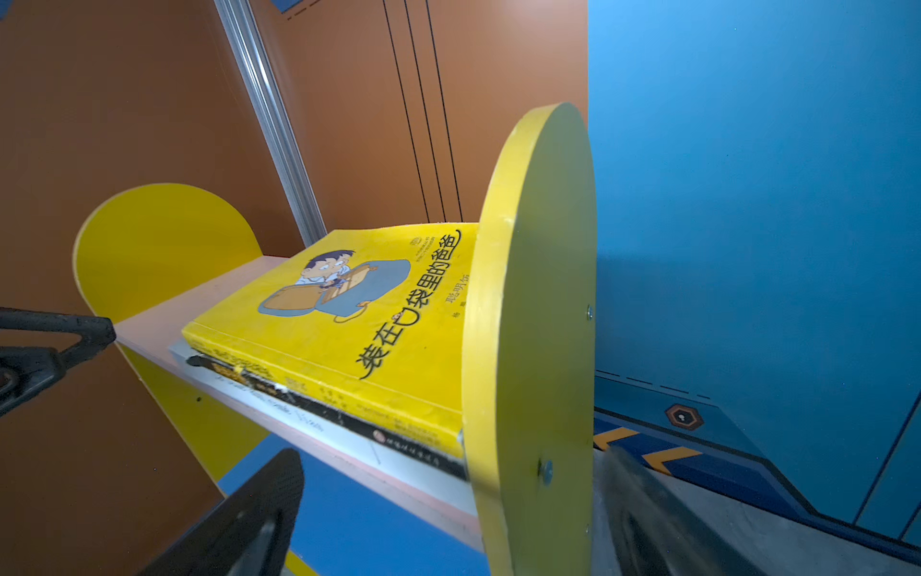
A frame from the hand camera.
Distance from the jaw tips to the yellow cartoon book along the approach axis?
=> 78 mm.
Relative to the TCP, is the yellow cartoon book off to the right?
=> No.
